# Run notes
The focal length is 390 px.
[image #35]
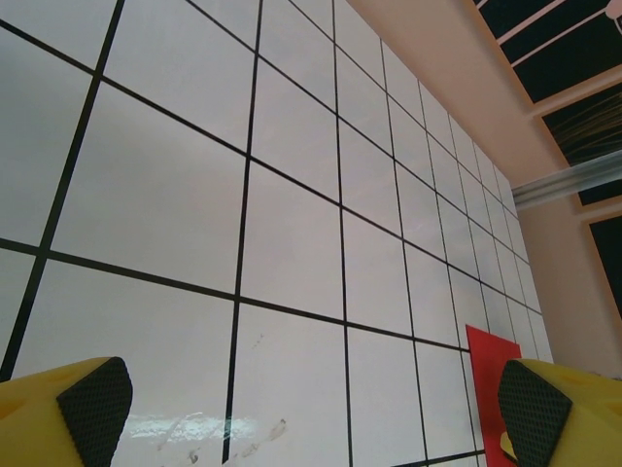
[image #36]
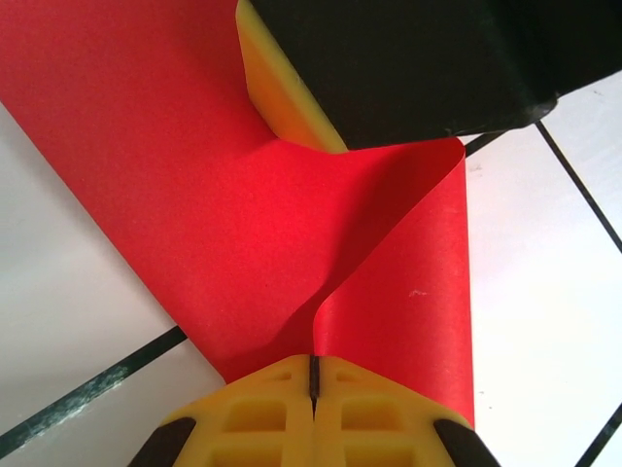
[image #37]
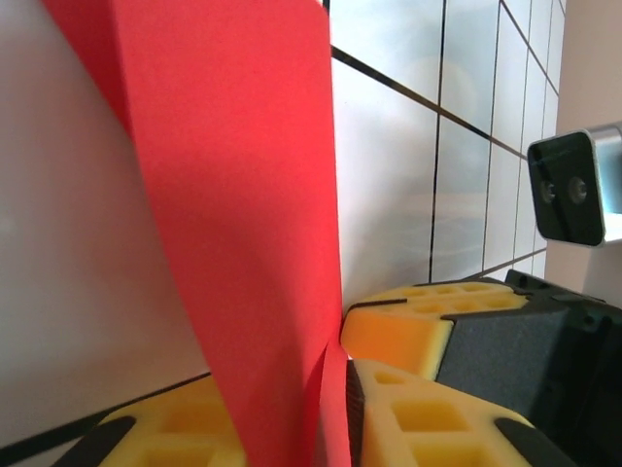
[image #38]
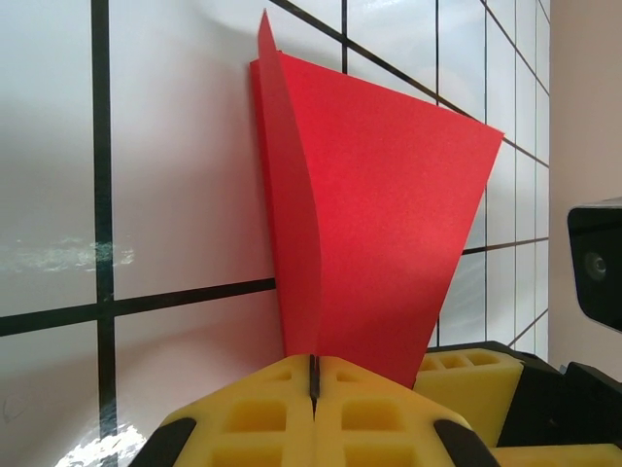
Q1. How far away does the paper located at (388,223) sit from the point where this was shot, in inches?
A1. 4.8

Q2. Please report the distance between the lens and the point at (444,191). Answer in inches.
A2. 4.9

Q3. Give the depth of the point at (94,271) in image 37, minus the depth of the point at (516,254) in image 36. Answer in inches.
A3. -2.0

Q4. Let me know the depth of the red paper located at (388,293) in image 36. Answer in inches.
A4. 4.0

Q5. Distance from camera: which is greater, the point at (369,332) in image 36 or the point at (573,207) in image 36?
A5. point at (573,207) in image 36

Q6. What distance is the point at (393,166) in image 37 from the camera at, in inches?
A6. 6.7

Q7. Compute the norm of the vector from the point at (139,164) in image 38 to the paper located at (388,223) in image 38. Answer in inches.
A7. 2.9

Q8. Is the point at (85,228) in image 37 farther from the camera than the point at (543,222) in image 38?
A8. No.

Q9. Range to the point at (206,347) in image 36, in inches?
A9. 3.6

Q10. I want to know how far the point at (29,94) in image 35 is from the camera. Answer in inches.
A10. 6.8

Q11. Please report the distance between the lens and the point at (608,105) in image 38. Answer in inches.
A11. 21.7

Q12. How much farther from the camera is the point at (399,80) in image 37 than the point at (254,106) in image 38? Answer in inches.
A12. 1.6

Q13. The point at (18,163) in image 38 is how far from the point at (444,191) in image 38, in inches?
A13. 4.5

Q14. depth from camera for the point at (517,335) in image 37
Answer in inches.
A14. 4.6

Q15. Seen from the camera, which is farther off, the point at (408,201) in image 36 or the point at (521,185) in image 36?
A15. point at (521,185) in image 36

